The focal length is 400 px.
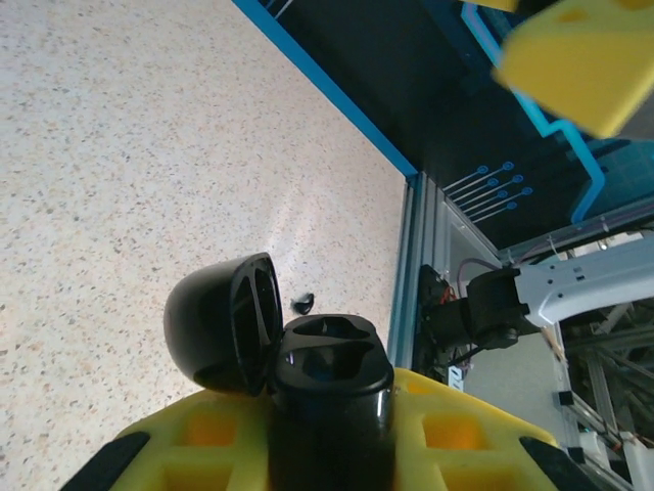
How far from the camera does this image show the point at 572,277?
42.7 cm

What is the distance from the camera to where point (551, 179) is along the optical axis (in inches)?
28.16

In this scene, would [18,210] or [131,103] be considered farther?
[131,103]

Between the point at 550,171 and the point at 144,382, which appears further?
the point at 550,171

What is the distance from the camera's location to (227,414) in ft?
0.208

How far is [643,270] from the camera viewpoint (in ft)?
1.274

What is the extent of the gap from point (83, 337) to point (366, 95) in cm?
55.4

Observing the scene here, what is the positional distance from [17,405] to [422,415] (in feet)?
0.898

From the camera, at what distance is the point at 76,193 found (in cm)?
30.3

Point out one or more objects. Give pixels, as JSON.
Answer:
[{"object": "black charging case", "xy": [332, 373]}]

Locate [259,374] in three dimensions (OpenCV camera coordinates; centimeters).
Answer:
(-1.1, 2.0, 6.2)

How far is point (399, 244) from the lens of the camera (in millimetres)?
601

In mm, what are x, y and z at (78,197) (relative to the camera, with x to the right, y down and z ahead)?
(-191, -36, 303)

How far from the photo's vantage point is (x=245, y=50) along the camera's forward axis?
0.509 metres

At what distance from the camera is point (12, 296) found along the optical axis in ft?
0.831

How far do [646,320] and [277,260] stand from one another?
148.18 inches

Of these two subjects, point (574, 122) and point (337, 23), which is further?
point (337, 23)

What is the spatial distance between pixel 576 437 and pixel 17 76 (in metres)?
1.066
